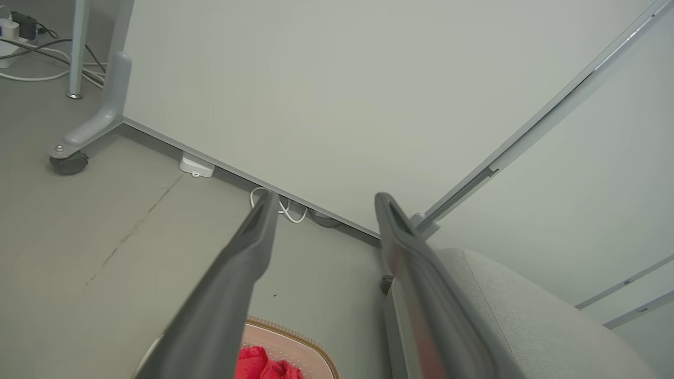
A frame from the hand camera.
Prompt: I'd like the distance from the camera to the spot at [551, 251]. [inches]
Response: About 40.3 inches.

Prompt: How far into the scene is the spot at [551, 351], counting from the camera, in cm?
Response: Roughly 44.9 centimetres from the viewpoint.

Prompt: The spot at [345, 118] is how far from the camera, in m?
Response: 0.687 metres, roughly.

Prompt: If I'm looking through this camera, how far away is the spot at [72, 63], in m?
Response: Depth: 0.665 metres.

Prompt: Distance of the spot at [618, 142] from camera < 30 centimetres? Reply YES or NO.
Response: NO.

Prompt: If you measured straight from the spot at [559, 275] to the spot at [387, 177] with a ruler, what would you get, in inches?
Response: Estimated: 39.7 inches.

